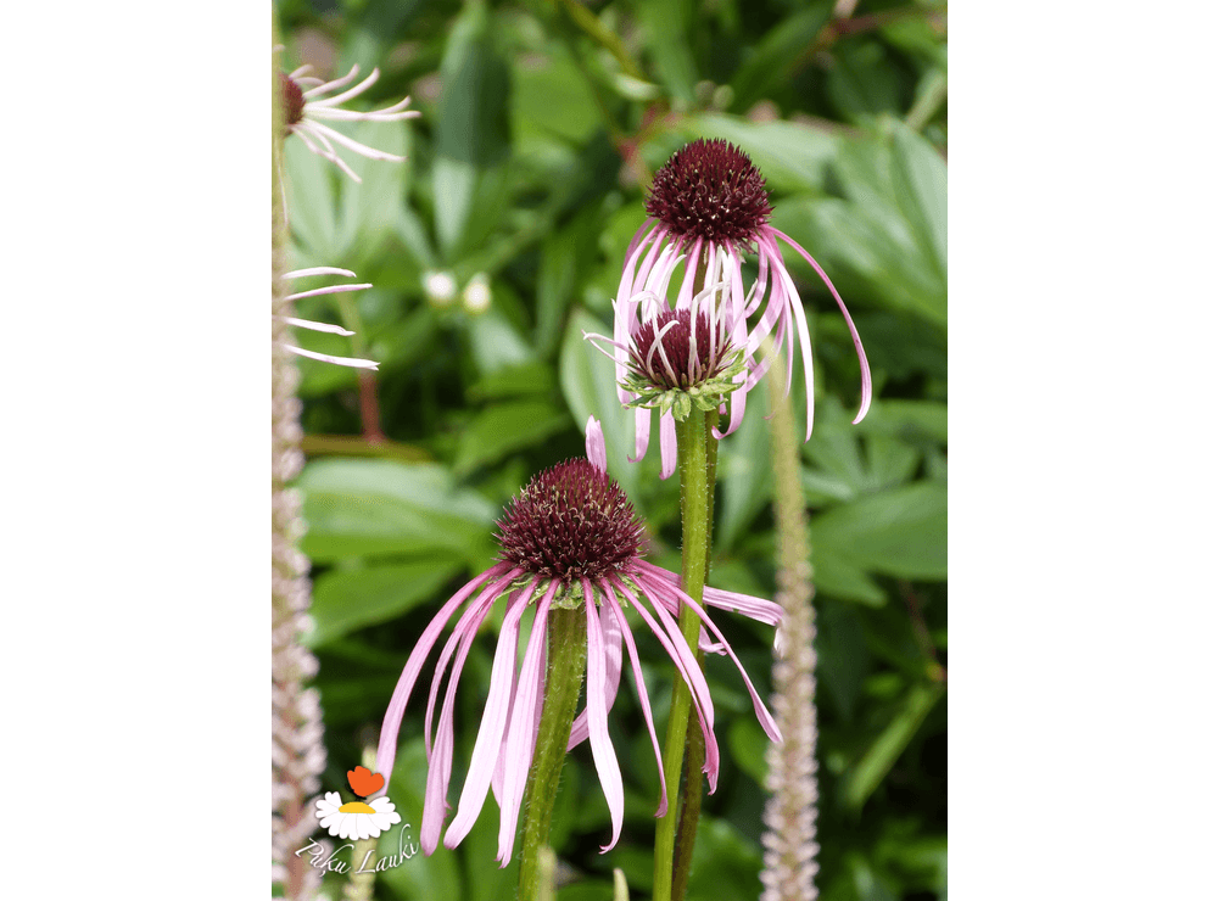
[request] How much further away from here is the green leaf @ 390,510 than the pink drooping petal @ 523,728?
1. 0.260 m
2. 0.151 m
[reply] 2.
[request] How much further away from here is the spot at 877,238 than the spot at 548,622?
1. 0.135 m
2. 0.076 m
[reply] 1.
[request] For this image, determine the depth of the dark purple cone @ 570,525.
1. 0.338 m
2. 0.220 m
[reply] 2.
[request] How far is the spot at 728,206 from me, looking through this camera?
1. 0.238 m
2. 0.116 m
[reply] 1.
